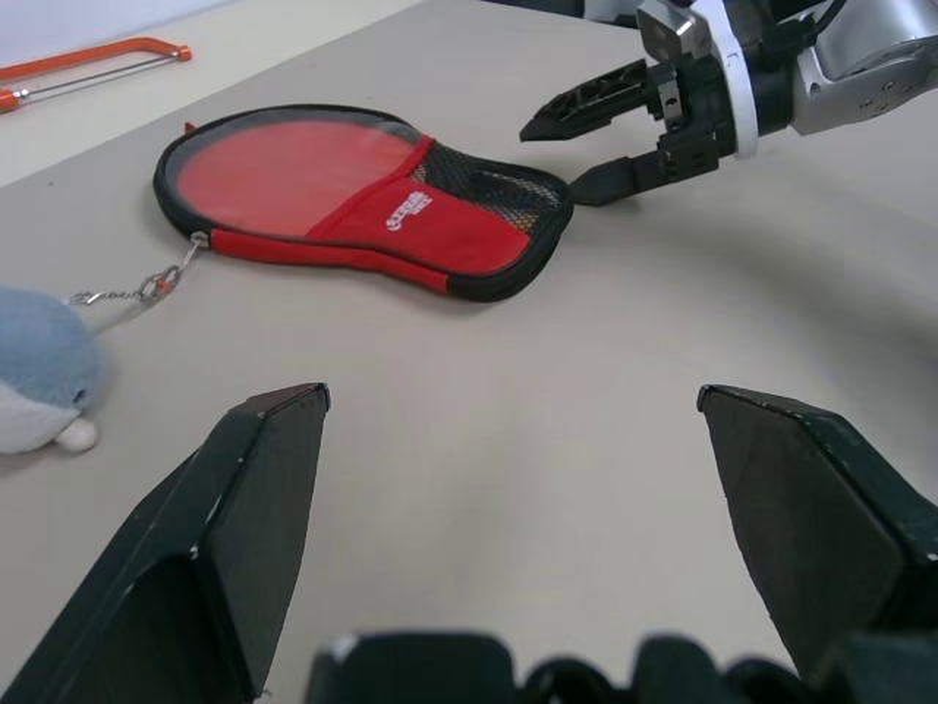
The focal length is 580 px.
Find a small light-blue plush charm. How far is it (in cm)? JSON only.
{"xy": [50, 358], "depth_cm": 20.4}
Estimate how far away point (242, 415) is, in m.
0.077
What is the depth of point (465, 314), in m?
0.284
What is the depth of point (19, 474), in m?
0.207
